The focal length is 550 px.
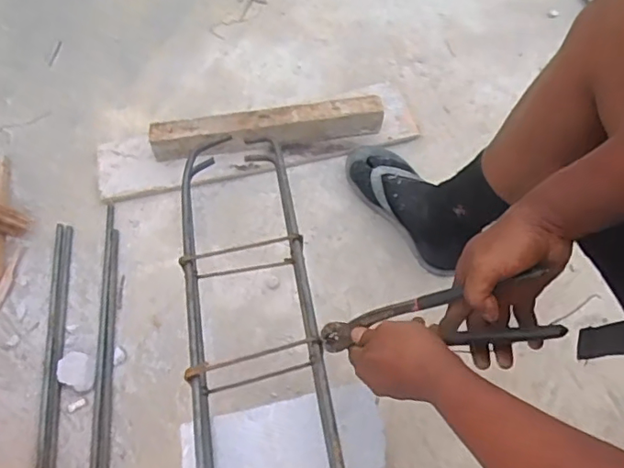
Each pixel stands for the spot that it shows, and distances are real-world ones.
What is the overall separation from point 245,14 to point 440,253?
707 mm

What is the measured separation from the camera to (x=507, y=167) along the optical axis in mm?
656

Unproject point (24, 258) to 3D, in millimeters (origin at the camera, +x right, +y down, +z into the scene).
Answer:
(-467, 39, 886)

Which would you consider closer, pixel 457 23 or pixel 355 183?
pixel 355 183

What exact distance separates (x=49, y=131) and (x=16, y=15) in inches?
16.59

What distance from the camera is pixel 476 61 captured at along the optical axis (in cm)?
110.1

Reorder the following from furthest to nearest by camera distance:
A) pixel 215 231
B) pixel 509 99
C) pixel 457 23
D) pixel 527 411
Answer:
1. pixel 457 23
2. pixel 509 99
3. pixel 215 231
4. pixel 527 411

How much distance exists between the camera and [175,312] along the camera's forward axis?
2.733 feet

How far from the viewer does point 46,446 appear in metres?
0.731

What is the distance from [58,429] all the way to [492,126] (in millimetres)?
872

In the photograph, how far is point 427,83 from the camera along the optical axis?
1.089 metres

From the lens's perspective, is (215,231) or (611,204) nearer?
(611,204)

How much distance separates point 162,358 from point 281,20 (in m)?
0.771

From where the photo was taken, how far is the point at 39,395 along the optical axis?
0.768m

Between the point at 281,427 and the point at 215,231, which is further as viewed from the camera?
the point at 215,231

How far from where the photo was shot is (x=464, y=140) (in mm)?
1001

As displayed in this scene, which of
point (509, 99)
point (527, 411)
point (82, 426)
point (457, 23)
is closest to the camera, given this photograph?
point (527, 411)

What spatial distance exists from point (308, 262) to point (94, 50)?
681 millimetres

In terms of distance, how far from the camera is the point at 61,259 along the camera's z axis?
2.878 ft

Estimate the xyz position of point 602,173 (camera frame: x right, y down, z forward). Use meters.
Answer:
(0.226, -0.047, 0.424)

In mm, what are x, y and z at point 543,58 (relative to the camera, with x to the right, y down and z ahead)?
(461, -349, 1085)

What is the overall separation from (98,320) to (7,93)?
1.789 feet

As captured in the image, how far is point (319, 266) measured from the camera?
2.808 ft
